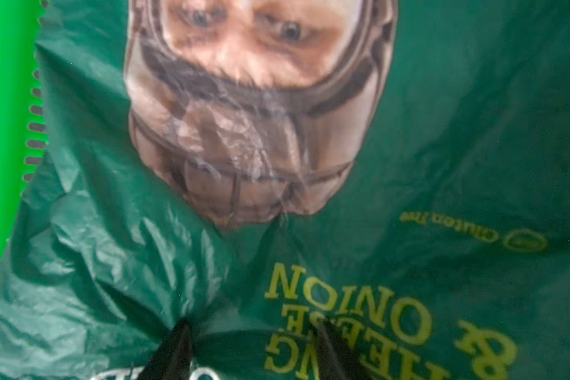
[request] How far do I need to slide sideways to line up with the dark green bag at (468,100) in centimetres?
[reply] right by 6.7
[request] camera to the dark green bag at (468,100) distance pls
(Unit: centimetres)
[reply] 8.7
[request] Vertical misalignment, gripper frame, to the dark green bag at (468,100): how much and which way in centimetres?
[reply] up by 7.0
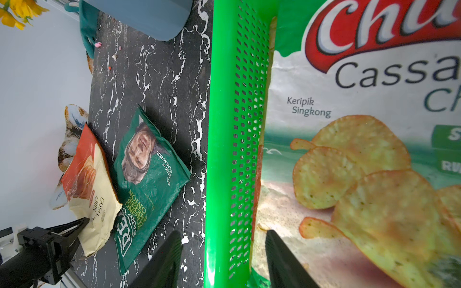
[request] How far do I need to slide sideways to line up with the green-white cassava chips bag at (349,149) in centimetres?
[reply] right by 9.8
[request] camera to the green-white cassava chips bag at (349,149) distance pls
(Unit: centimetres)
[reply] 12.7
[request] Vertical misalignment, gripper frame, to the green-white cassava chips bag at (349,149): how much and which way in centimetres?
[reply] up by 2.9
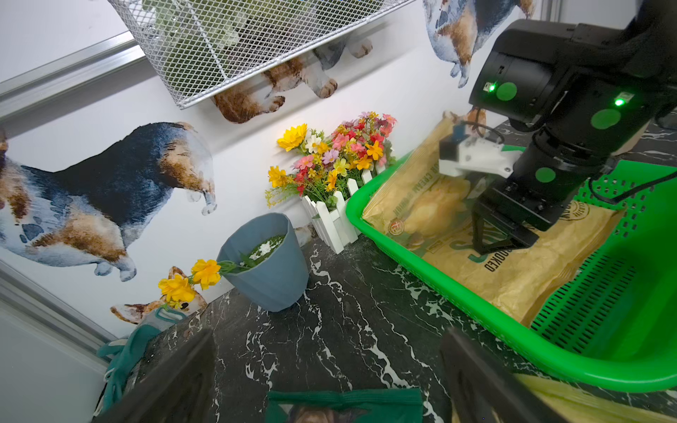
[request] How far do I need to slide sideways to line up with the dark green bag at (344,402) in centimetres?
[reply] right by 1.5
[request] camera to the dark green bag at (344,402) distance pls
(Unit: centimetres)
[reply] 27.1
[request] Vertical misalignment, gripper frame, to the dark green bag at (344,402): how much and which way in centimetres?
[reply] down by 22.2
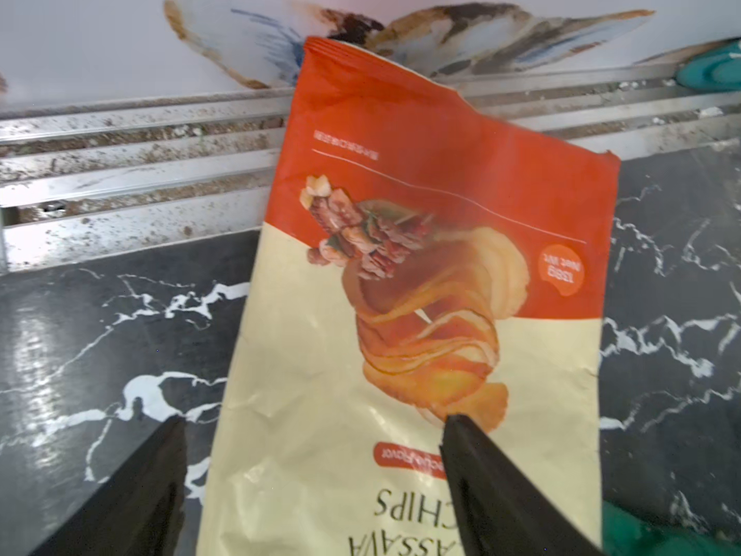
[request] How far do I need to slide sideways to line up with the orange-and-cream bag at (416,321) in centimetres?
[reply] right by 4.5
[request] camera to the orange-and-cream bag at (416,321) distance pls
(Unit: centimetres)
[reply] 16.7
